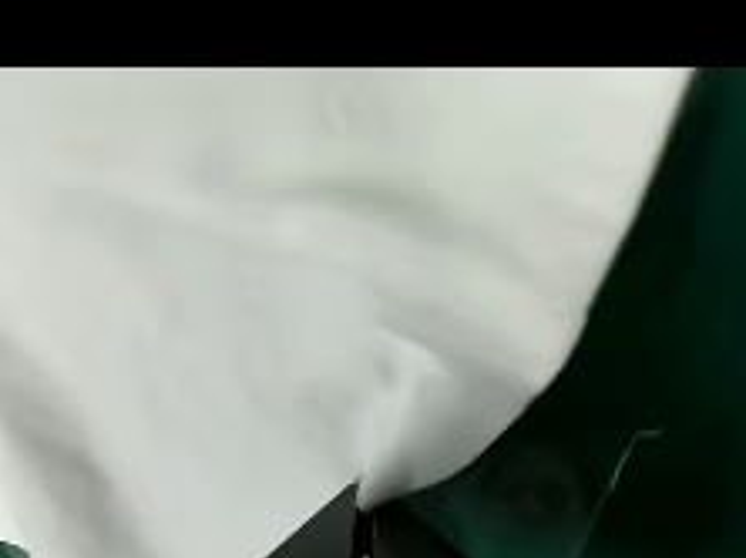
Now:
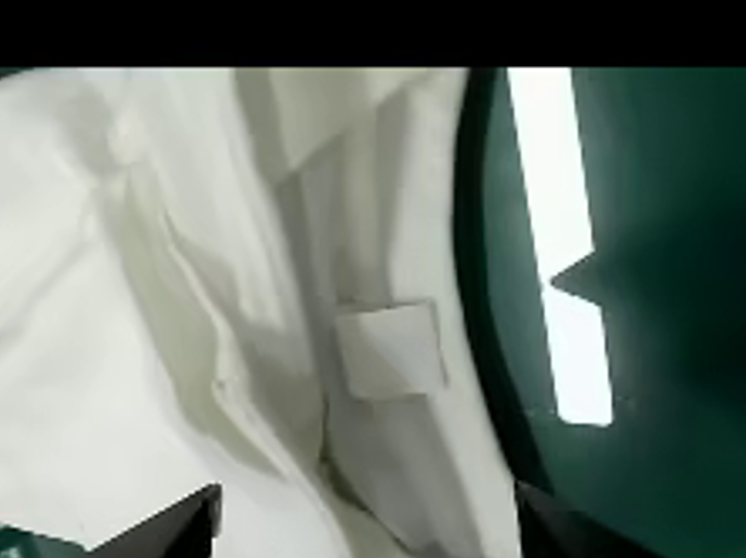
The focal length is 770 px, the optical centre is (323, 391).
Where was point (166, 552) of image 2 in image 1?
on the gripper
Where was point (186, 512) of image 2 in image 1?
on the gripper
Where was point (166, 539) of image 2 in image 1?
on the gripper
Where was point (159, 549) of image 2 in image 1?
on the gripper
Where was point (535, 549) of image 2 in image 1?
on the gripper
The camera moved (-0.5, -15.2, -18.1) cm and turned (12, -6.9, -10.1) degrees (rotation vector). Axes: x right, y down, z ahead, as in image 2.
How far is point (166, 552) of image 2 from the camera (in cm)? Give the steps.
Match in image 1: it moves with the camera, so can't triangulate
Estimated depth ≈ 13.4 cm
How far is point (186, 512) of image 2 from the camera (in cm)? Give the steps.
Match in image 1: it moves with the camera, so can't triangulate
Estimated depth ≈ 15.0 cm
